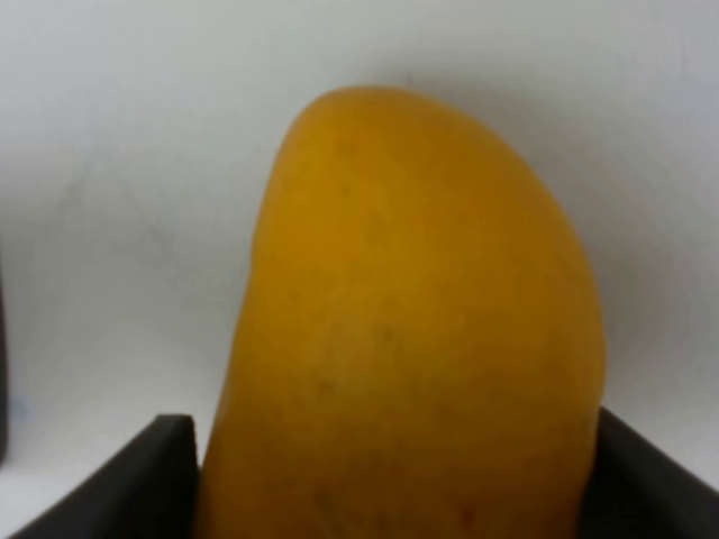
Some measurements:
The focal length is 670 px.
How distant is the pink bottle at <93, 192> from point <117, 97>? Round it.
I can't find the pink bottle in this picture.

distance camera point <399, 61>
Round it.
I'd estimate 14 centimeters.

